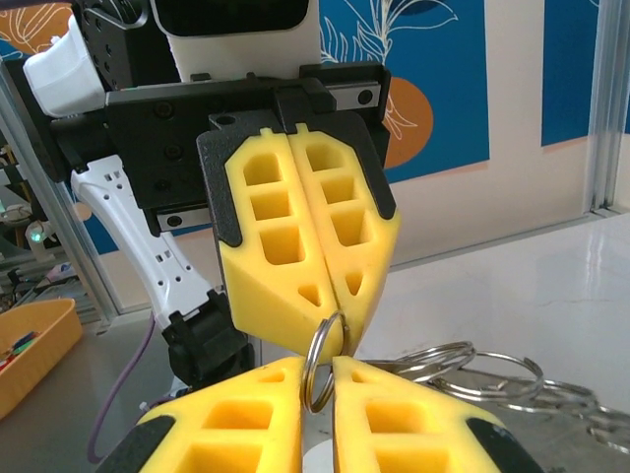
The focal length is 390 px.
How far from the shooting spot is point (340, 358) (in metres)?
0.088

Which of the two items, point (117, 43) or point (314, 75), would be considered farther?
point (117, 43)

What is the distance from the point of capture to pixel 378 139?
0.157m

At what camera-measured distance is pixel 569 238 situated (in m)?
0.674

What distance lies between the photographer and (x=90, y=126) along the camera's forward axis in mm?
416

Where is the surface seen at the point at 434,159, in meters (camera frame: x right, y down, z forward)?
(0.231, -0.147, 0.735)

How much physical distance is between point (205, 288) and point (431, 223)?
20.29 inches

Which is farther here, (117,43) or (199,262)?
(199,262)

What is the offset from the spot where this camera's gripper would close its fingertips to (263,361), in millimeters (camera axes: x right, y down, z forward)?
(-72, 144, 458)

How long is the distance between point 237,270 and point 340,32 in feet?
2.086

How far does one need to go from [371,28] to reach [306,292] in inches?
25.63

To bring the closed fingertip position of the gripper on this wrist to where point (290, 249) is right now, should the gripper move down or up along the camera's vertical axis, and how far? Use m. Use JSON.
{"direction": "up", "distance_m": 0.030}

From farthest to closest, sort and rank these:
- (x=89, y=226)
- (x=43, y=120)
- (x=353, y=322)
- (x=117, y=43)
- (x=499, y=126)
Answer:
(x=499, y=126), (x=89, y=226), (x=43, y=120), (x=117, y=43), (x=353, y=322)

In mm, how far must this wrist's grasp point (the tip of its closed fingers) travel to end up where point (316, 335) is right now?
13

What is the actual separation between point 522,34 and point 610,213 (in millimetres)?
397

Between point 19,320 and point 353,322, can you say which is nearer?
point 353,322

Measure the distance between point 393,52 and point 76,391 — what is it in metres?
0.731

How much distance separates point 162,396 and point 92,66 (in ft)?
1.377

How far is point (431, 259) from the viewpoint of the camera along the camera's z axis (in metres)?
0.732

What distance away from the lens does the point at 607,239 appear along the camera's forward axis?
2.121ft

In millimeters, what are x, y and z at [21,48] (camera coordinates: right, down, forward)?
(-443, -285, 582)

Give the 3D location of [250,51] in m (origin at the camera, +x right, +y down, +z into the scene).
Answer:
(-0.020, -0.059, 0.124)

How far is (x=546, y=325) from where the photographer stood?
50.0 centimetres

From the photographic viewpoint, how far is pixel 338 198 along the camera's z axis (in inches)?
4.40

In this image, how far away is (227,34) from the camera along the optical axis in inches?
4.53

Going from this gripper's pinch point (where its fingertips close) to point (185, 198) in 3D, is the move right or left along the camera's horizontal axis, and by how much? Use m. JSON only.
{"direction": "left", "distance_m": 0.049}

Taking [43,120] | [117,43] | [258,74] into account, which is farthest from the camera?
[43,120]
